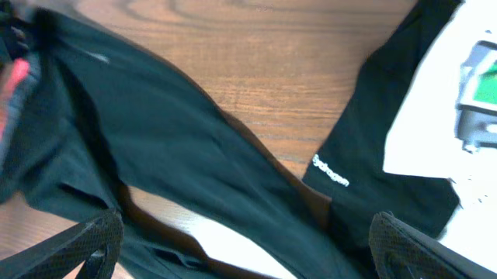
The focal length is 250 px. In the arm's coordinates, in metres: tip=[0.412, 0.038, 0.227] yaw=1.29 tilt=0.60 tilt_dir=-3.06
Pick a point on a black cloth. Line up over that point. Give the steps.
Black cloth: pixel (420, 198)
Going straight down, the gripper lands at: (291, 189)
Gap right in the image ≈ 0.138 m
Gap up in the image ≈ -0.006 m
Image right, in the arm's axes = (cos(yaw), sin(yaw)) = (cos(1.29), sin(1.29)) = (0.277, 0.961)
Image up, in the arm's axes = (-sin(yaw), cos(yaw)) = (-0.961, 0.277)
Move = gap right × image right + gap up × image up = 0.138 × (0.277, 0.961) + (-0.006) × (-0.961, 0.277) = (0.044, 0.131) m
Goal = tip + move = (0.412, 0.038) + (0.044, 0.131) = (0.456, 0.169) m
Length of the move = √(0.044² + 0.131²) = 0.138 m
Lined up to begin with (within 0.02 m)? 0.138 ≥ 0.02, so no
